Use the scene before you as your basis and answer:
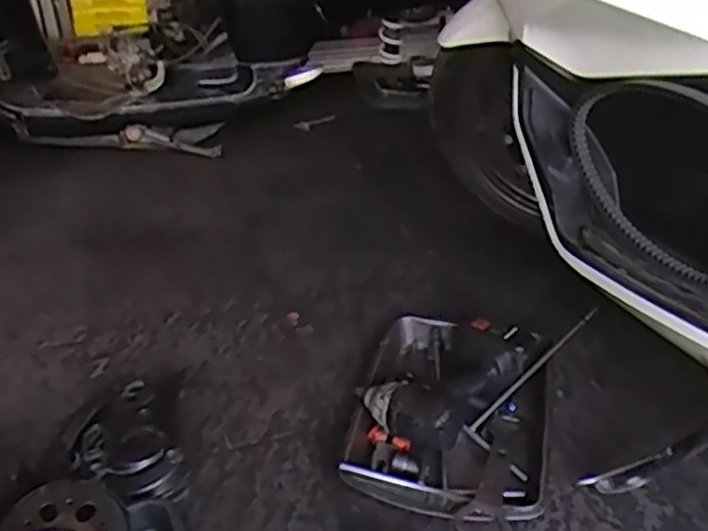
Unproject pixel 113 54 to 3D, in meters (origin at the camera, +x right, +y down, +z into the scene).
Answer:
(-0.506, -0.445, 1.580)

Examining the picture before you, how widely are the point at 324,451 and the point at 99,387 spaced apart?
340mm

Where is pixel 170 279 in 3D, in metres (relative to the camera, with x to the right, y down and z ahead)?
(-0.311, 0.025, 1.267)

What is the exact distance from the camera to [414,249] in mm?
1347

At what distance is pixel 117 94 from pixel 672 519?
126.0 centimetres

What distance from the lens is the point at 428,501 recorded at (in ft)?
2.70

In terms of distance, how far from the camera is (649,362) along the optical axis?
112.1cm

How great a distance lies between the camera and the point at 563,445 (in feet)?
3.05

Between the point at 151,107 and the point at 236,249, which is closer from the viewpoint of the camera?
the point at 236,249

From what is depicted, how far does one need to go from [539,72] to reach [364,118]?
2.831 ft

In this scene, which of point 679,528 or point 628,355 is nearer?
point 679,528

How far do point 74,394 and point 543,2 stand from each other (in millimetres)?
802

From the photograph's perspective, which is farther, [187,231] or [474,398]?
[187,231]

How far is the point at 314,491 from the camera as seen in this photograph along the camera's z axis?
0.89m

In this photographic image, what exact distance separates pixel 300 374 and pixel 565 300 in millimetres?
456

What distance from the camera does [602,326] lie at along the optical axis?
3.812 ft

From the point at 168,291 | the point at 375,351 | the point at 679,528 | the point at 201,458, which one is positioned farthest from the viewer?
the point at 168,291

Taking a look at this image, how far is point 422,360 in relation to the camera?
109.1 cm

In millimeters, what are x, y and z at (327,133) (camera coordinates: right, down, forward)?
(-62, -311, 1742)

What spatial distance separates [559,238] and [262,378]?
0.45 meters

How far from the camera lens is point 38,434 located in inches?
38.00

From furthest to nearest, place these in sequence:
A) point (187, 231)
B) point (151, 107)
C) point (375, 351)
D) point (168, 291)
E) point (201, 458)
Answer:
point (151, 107) > point (187, 231) > point (168, 291) > point (375, 351) > point (201, 458)

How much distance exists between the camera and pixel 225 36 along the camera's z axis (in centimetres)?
156.8
